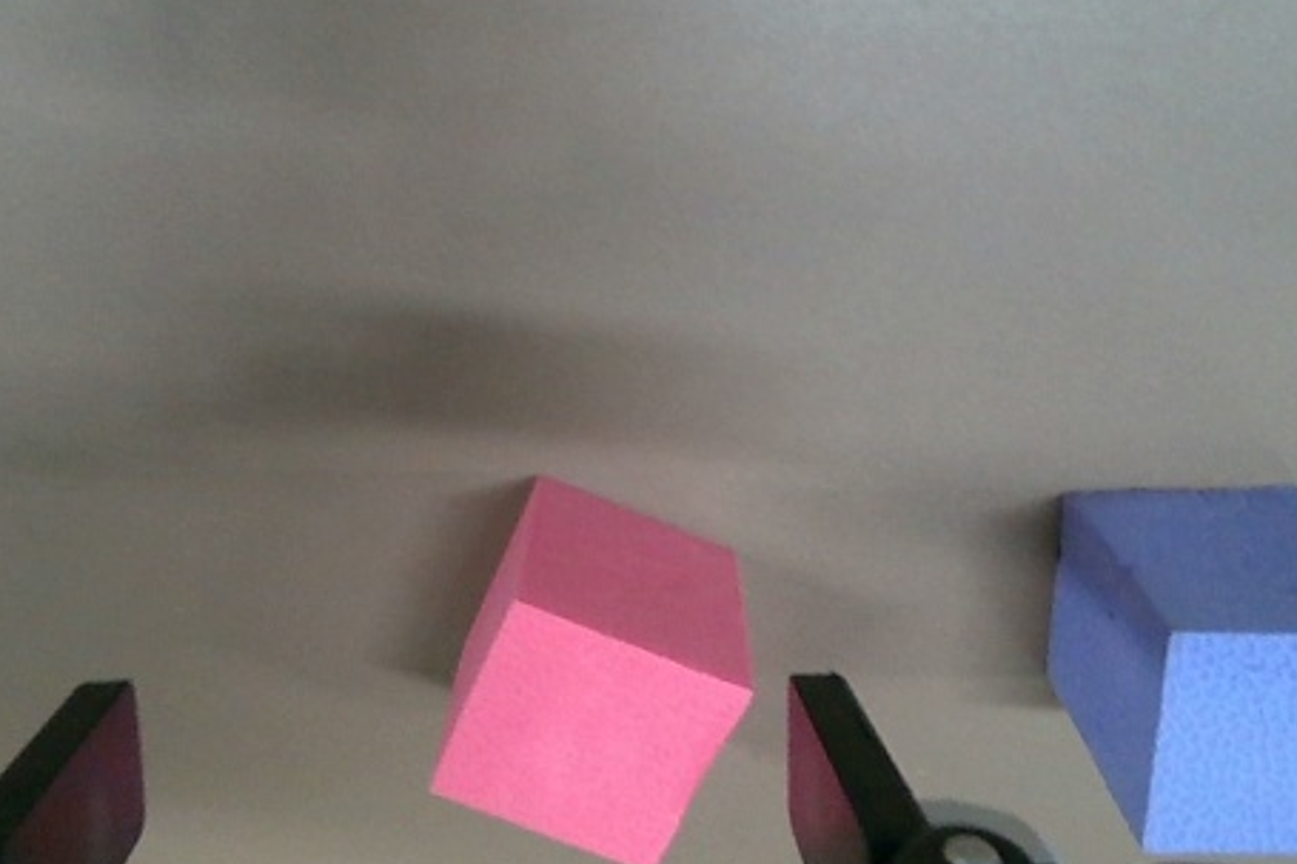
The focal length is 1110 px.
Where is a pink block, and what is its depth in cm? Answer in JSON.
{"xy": [605, 685], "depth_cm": 25.2}
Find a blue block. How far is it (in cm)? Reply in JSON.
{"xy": [1247, 668], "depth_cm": 22.9}
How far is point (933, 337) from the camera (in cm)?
27.7
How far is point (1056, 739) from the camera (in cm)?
30.9
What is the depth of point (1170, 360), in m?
0.273
